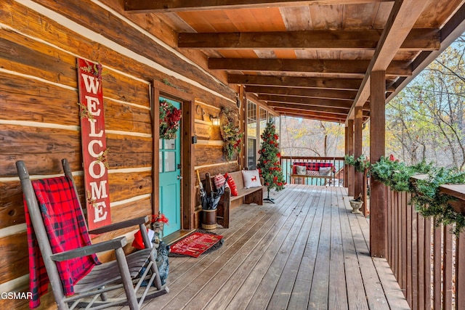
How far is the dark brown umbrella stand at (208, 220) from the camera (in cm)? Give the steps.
Edge pixels: (209, 209), (209, 230)
Physical size: about 31.6 cm
Size in pixels = 230 - 209 = 21 px
Focal length: about 260 px
Depth = focal length * physical size / size in pixels = 260 * 31.6 / 21 = 391.2 cm
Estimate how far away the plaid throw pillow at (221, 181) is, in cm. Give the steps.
Edge pixels: (214, 175), (229, 188)
Physical size: about 34.5 cm
Size in pixels = sqrt((229 - 214)^2 + (188 - 175)^2) = 20 px
Depth = focal length * physical size / size in pixels = 260 * 34.5 / 20 = 448.5 cm
